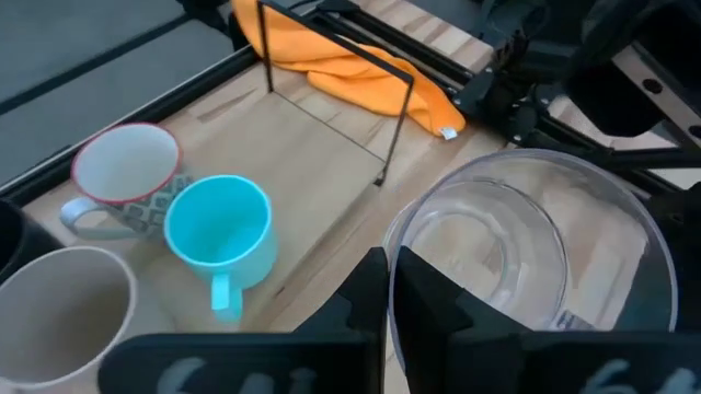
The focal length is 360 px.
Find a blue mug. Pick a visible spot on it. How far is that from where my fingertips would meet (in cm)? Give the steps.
Where the fingertips would meet: pixel (387, 262), depth ≈ 11.0 cm
Blue mug: pixel (220, 231), depth ≈ 34.5 cm
Forward = object depth - fingertip depth = 34.5 - 11.0 = 23.5 cm
Right of the fingertips ≈ -14.0 cm
Down from the fingertips ≈ 1.1 cm
Straight-line distance = √(forward² + right² + down²) = √(23.5² + (-14.0)² + 1.1²) = 27.4 cm
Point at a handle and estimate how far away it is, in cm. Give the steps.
Position in the image: (227, 297)
Opposite edges: (227, 274), (227, 320)
Size in the image = 320 - 274 = 46 px
Real size ≈ 3.7 cm
Depth = focal length × real size / size in the image = 360 × 3.7 / 46 = 29.0 cm
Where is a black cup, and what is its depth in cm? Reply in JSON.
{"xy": [27, 241], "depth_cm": 23.4}
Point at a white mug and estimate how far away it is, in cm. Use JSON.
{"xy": [129, 176], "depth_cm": 30.7}
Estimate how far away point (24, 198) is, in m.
0.426
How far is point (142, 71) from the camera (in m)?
1.688
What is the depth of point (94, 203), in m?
0.289
